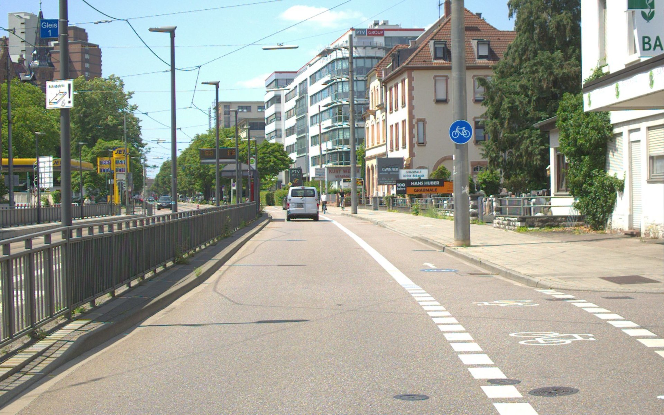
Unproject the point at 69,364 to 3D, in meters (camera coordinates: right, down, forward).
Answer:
(-2.18, 1.34, 9.90)

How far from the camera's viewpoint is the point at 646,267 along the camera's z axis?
20.6m

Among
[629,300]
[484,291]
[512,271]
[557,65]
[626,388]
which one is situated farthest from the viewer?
[557,65]

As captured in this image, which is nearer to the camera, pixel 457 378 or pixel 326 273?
pixel 457 378

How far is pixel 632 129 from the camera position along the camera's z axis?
3158cm

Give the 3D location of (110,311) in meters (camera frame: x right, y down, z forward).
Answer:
(-2.48, 1.21, 13.40)

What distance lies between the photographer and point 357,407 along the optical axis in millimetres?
8202

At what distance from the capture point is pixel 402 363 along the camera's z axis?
1010cm

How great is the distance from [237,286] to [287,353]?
7.80 m

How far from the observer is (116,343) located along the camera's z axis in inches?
458

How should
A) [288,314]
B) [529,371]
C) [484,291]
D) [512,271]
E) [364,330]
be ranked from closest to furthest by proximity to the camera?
[529,371], [364,330], [288,314], [484,291], [512,271]

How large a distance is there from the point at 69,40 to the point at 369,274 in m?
9.90

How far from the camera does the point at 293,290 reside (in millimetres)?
17651

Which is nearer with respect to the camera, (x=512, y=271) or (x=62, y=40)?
(x=62, y=40)

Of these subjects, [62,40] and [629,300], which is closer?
[62,40]

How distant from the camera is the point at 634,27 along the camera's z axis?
3121 cm

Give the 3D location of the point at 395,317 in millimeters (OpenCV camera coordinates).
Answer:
(746, 1291, 13416)

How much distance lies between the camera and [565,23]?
180ft

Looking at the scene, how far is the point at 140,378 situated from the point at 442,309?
18.6 feet

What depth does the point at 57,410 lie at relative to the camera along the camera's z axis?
26.5 ft

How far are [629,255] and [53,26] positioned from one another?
1467cm

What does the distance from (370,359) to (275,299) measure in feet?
19.7

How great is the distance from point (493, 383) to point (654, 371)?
1.43 metres
